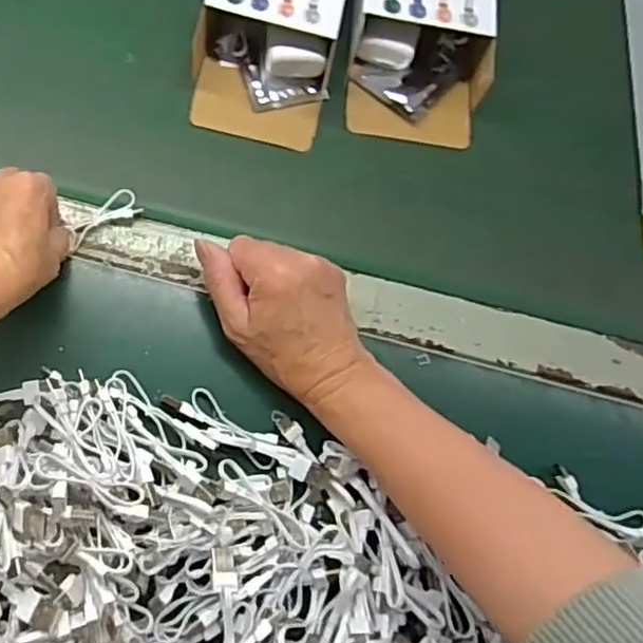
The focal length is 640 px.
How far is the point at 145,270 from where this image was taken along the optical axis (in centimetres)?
41.9

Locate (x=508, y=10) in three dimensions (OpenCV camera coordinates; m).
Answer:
(0.166, -0.302, 0.650)

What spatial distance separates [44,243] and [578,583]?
29.3 cm

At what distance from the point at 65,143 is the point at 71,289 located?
174mm

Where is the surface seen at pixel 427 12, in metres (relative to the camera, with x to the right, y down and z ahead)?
(0.070, -0.228, 0.479)

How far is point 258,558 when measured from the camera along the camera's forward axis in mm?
379

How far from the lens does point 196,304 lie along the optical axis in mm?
434

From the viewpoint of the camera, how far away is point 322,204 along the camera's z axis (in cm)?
56.1

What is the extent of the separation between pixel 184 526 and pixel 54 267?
163mm

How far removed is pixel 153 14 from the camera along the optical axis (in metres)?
0.506

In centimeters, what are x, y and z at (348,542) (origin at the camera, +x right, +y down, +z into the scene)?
(0.7, 12.1, 39.3)

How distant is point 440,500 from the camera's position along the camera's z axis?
0.348m

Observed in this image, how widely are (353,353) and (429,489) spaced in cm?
8.6

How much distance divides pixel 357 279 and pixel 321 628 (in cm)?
21.3

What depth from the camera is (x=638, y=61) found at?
57.0 cm

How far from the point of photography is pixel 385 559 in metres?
0.389

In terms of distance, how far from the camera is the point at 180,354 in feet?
1.356
